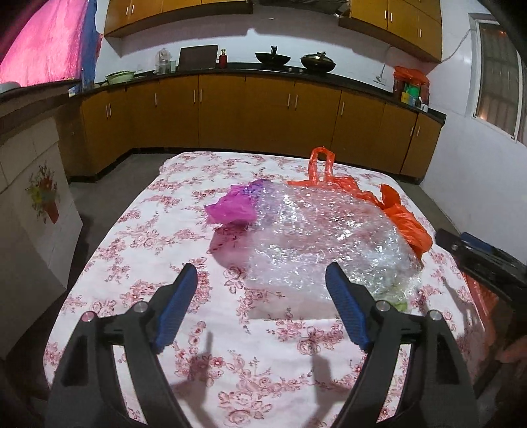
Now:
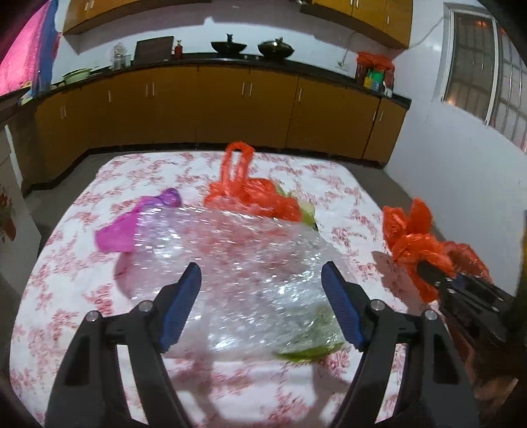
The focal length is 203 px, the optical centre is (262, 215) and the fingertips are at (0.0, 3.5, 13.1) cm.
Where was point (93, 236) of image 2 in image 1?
[178, 215]
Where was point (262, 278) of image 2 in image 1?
[360, 243]
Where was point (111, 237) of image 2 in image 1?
[222, 210]
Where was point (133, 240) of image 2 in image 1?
[251, 211]
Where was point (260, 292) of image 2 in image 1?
[359, 253]
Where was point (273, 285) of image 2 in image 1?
[366, 249]
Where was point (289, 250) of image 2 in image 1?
[375, 225]
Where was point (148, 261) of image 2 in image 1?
[266, 229]
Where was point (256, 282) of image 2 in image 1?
[356, 246]
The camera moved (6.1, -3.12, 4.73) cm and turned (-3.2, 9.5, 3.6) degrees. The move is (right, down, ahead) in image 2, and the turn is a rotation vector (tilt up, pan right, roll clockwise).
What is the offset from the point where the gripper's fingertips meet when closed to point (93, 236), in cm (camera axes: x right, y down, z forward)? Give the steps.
Same point in image 1: (178, 215)
Lens distortion: too large to triangulate
Estimated depth ≈ 19.4 cm
Right of the camera ≈ -22.1 cm
Down from the camera ≈ 2.7 cm
From the fingertips = (right, down, depth) − fingertips = (-22.1, 2.7, 19.4) − (0.0, 3.5, 13.1) = (-22.1, -0.8, 6.3) cm
Between the fingers? no
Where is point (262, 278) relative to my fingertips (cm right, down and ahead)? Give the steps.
Same point in image 1: (360, 243)
Lens distortion: too large to triangulate
Estimated depth ≈ 14.2 cm
Right of the camera ≈ 0.0 cm
Down from the camera ≈ 4.6 cm
From the fingertips = (right, down, depth) − fingertips = (0.0, 4.6, 14.2) − (0.0, 3.5, 13.1) = (0.0, 1.1, 1.1) cm
Between the fingers? maybe
